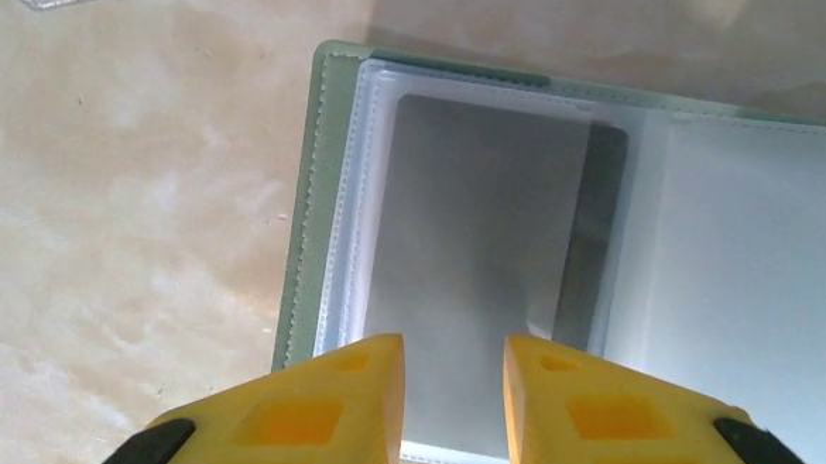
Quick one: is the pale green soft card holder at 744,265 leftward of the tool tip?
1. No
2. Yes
1.
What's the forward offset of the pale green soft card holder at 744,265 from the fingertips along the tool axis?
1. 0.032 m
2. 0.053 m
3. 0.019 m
1.
